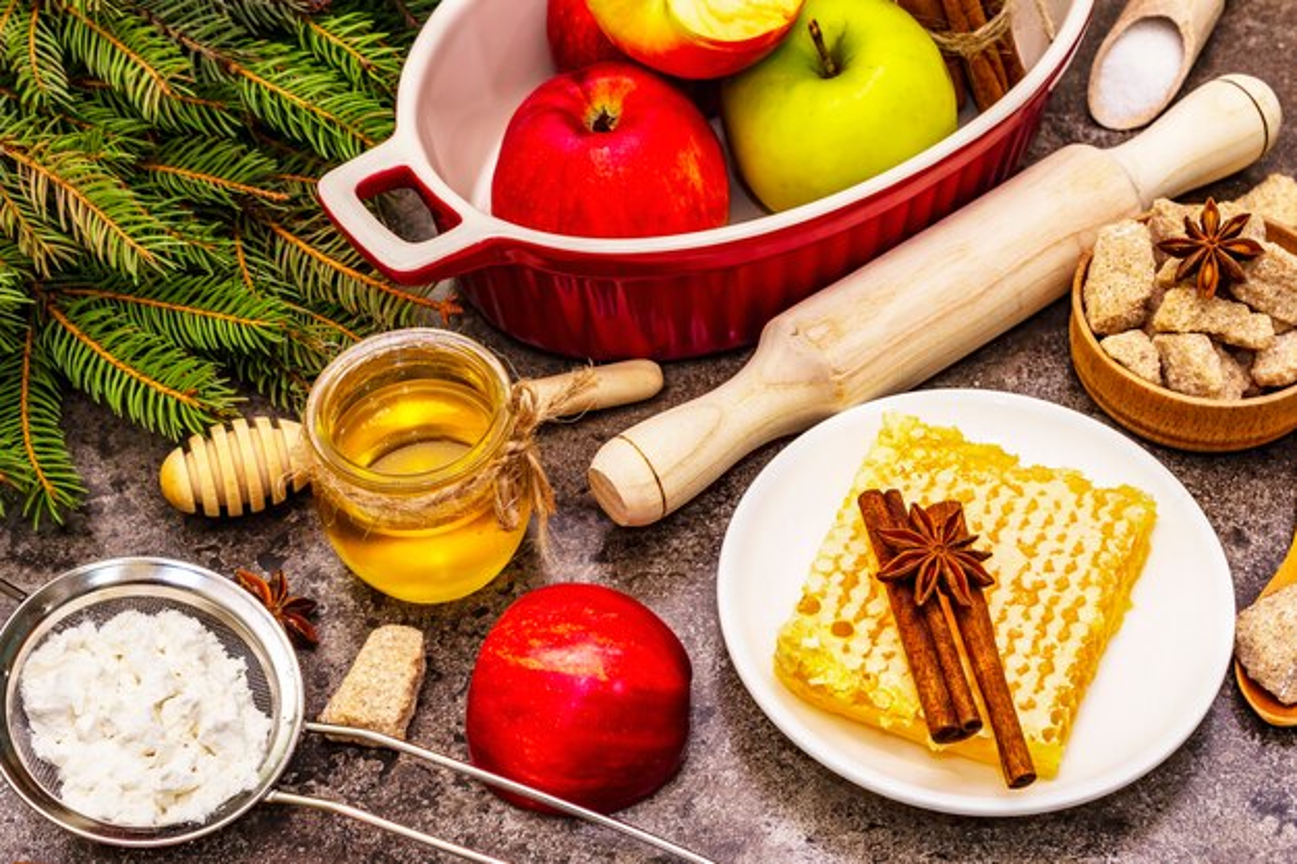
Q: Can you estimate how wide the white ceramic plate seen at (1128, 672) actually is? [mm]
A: 166 millimetres
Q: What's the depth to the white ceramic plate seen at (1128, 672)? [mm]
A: 785 millimetres
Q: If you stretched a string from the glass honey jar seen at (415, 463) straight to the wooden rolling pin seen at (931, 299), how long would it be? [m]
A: 0.185 metres
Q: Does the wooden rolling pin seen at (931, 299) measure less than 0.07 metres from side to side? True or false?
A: true
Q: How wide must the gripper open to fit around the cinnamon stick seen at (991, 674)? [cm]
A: 0.9 centimetres
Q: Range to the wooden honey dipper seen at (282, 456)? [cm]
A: 83.5 centimetres
